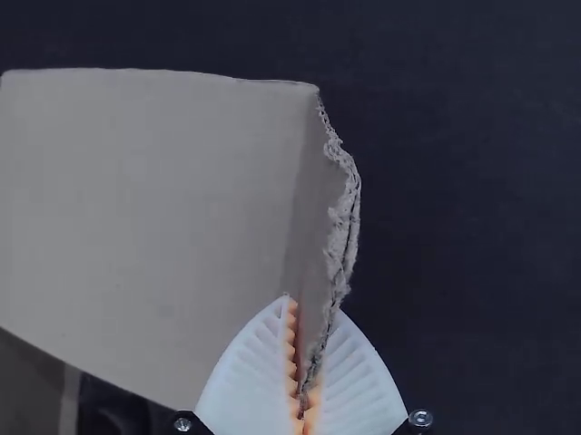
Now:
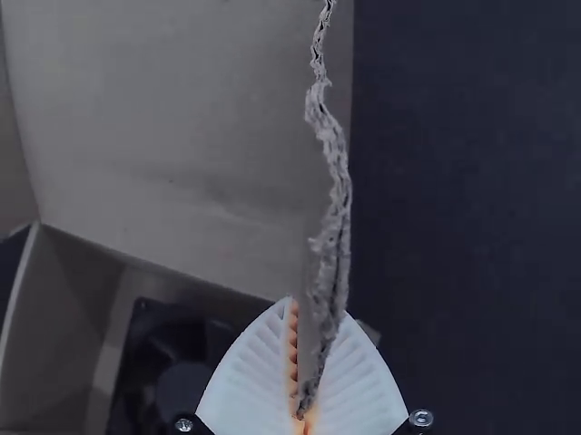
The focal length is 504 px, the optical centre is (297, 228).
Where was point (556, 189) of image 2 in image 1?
[521, 260]
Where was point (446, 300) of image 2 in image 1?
hidden
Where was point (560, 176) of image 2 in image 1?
[527, 243]
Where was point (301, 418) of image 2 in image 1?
moved
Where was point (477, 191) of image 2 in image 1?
[427, 264]
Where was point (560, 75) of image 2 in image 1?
[540, 111]
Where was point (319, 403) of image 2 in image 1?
moved
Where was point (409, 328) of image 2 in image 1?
hidden
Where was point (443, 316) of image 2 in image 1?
hidden
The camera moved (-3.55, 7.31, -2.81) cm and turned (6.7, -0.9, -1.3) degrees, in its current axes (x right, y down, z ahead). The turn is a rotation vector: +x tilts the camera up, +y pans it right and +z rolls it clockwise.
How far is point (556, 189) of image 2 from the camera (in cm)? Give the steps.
In image 1: (521, 260)
Lens distortion: too large to triangulate
Estimated depth ~ 27.0 cm
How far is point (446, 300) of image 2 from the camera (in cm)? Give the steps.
In image 1: hidden, so can't triangulate
Estimated depth ~ 26.6 cm
